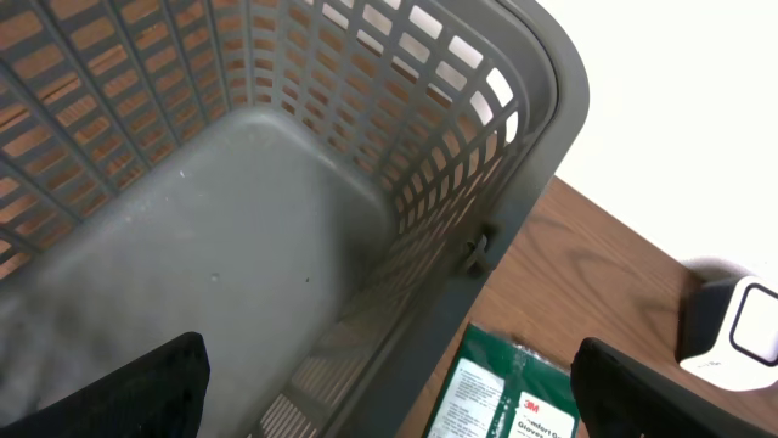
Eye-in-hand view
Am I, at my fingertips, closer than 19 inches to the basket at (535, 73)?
Yes

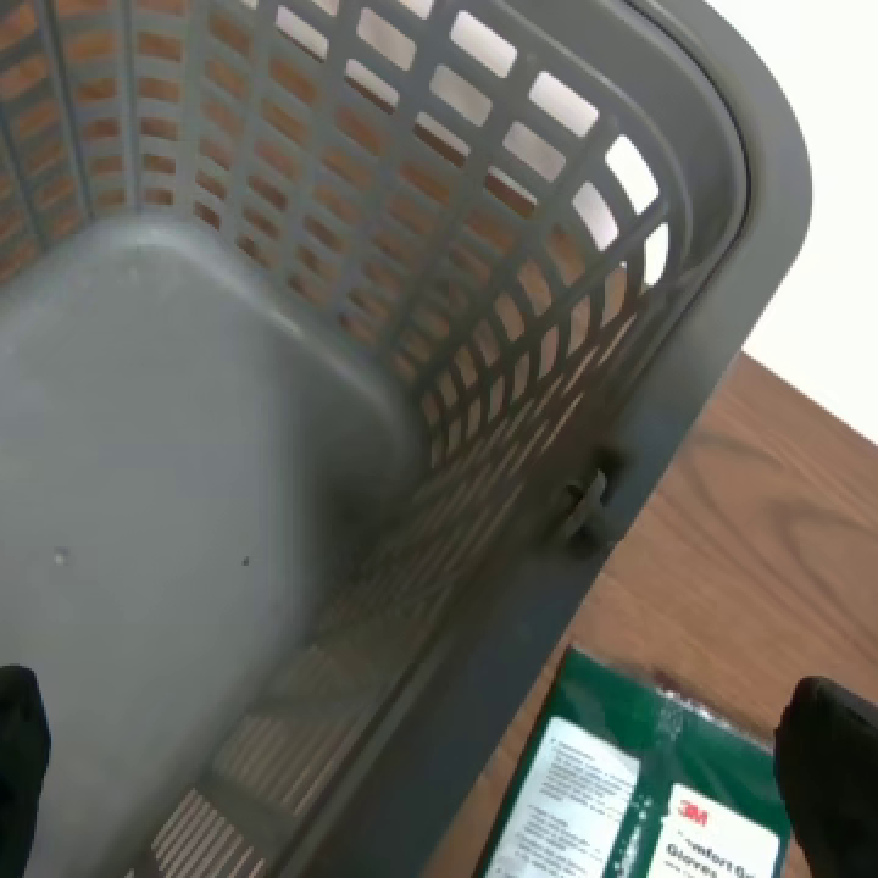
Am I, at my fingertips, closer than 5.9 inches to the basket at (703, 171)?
No

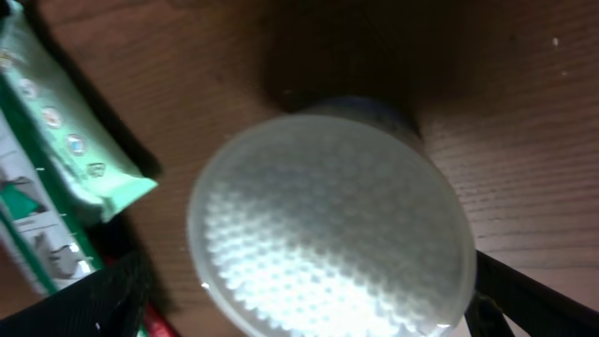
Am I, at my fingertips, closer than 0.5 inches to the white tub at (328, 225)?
No

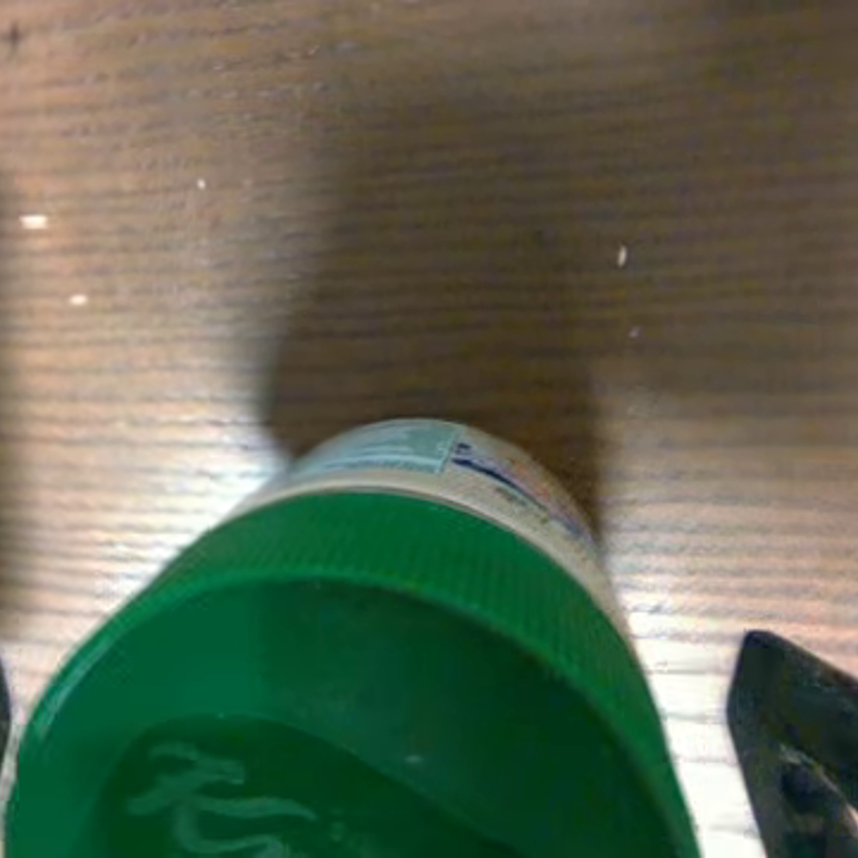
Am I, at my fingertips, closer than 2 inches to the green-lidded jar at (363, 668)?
Yes

